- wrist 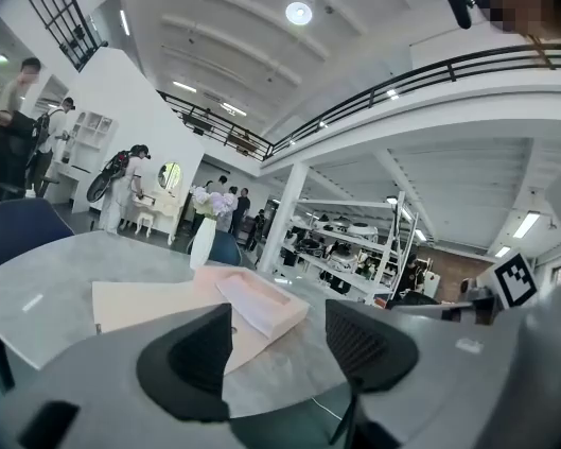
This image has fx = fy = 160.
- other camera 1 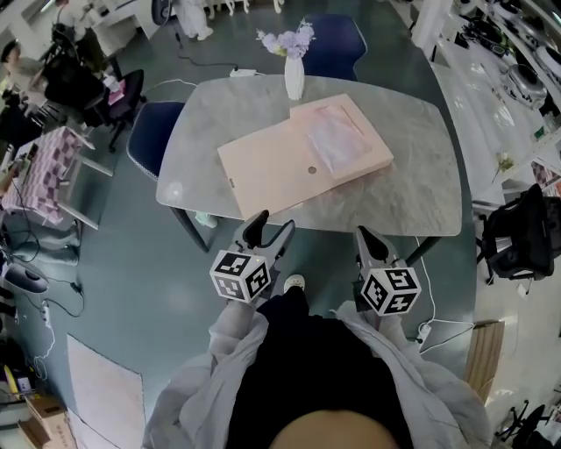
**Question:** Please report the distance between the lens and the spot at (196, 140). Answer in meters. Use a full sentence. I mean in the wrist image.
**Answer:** The camera is separated from the spot at (196, 140) by 2.91 m.

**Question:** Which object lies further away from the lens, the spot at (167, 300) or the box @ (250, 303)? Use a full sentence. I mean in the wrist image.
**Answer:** From the camera's viewpoint, the farther of the spot at (167, 300) and the box @ (250, 303) is the box @ (250, 303).

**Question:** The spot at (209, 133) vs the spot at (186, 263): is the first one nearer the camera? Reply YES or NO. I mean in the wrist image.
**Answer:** NO.

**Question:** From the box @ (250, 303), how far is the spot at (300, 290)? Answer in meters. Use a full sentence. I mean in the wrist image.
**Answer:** distance from the box @ (250, 303) to the spot at (300, 290) is roughly 0.46 m

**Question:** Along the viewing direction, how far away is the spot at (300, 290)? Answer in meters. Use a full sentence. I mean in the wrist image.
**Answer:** From the lens, the spot at (300, 290) is about 0.82 m away.

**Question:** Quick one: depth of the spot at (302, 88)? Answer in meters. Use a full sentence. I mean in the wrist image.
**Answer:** The range from the camera to the spot at (302, 88) is 4.44 m.

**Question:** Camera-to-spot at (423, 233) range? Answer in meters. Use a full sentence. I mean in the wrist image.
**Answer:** The camera sees the spot at (423, 233) at a depth of 3.97 m.

